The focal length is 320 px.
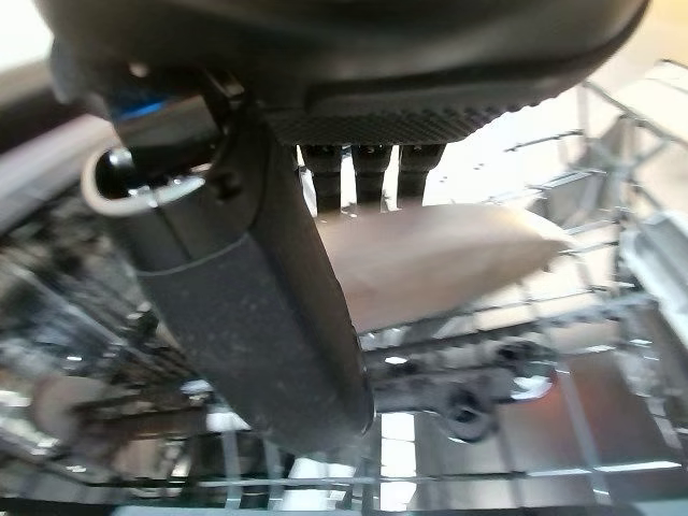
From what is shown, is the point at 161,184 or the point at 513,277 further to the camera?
the point at 513,277

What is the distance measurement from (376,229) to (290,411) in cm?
6.6

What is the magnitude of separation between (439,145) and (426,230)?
2.8 centimetres

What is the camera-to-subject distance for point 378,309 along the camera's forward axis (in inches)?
5.01

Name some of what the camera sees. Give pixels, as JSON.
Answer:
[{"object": "plate", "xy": [441, 264]}]

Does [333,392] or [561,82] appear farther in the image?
[333,392]

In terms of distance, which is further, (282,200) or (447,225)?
(447,225)

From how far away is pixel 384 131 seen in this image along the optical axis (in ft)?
0.223

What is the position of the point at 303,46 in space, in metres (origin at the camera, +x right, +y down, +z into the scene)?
(-0.005, -0.029, 0.042)

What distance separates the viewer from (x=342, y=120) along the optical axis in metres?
0.063

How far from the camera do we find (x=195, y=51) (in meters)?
0.042

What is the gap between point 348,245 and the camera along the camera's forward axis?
117 millimetres

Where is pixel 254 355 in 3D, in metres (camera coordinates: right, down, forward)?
(-0.018, 0.018, 0.067)

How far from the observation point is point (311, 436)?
0.089m

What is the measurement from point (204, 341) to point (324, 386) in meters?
0.030

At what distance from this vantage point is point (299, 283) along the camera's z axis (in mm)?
62

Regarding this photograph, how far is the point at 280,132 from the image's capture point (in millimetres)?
66
